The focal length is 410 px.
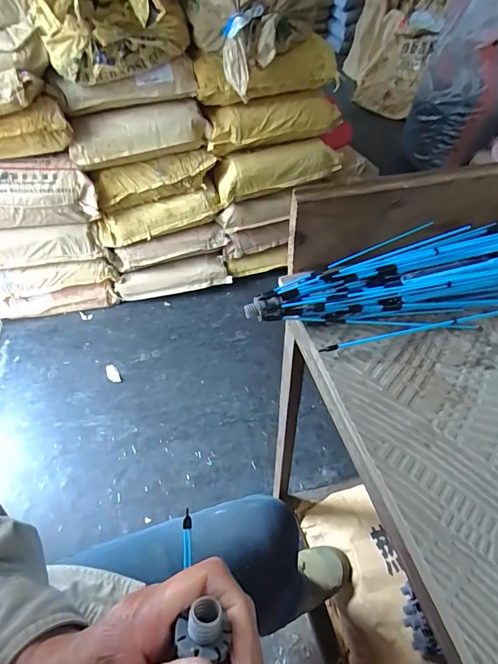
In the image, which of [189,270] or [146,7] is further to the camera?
[189,270]

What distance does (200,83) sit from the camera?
3.723ft

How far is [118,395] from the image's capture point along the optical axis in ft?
4.119

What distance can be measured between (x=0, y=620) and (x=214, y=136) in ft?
4.024

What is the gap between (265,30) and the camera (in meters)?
1.043

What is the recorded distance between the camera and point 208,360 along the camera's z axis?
1334mm

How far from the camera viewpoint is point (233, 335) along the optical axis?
1418 mm

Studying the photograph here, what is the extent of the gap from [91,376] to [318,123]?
1070mm

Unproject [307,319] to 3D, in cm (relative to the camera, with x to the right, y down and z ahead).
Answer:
(5.9, -1.3, 40.7)

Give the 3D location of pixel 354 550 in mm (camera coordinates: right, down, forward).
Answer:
(206, 423, 786)

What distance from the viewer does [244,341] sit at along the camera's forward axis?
4.586 ft

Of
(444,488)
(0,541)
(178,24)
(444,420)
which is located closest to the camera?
(0,541)

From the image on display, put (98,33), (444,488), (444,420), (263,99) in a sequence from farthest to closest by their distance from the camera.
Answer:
1. (263,99)
2. (98,33)
3. (444,420)
4. (444,488)

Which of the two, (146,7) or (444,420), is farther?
(146,7)

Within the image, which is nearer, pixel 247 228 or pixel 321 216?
pixel 321 216

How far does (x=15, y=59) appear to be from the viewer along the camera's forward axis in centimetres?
94.5

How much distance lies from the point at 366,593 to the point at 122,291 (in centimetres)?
116.0

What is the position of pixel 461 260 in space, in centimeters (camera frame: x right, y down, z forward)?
(22.1, -7.4, 42.2)

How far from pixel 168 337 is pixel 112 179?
53.1 centimetres

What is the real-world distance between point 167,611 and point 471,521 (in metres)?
0.220

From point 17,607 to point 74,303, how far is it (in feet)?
4.401

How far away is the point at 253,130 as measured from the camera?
1.227 m

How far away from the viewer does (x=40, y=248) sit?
50.36 inches
